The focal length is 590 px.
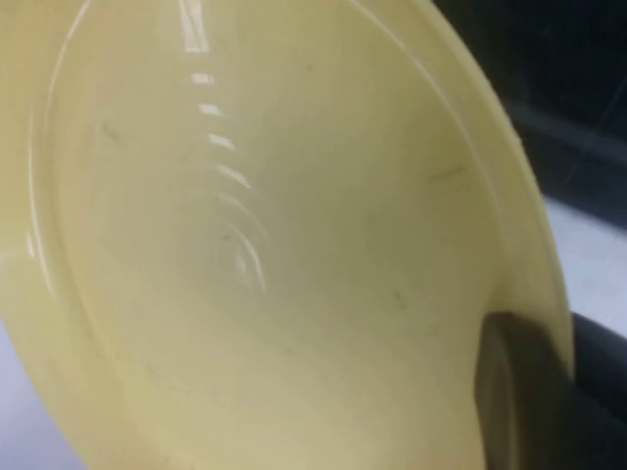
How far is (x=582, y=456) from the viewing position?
0.217 ft

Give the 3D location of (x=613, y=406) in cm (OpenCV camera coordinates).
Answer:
(4.3, 2.3, 8.3)

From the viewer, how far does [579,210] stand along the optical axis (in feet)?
1.153

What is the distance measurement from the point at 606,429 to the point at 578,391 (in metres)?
0.011

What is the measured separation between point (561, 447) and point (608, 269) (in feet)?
1.031

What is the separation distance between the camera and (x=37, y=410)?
48.0cm

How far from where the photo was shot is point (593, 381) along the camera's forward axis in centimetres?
8.8

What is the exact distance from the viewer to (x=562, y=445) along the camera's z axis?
6.9 cm

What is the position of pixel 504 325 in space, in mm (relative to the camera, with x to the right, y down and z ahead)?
(37, 16, 110)

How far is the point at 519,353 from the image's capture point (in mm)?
96

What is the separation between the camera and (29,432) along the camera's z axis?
18.85 inches

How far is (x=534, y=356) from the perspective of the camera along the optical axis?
0.306 feet

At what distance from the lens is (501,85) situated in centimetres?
36.3

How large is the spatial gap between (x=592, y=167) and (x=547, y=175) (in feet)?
0.076

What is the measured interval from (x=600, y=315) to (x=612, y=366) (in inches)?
11.08

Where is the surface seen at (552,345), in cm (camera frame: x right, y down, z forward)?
(4.0, 1.7, 9.7)
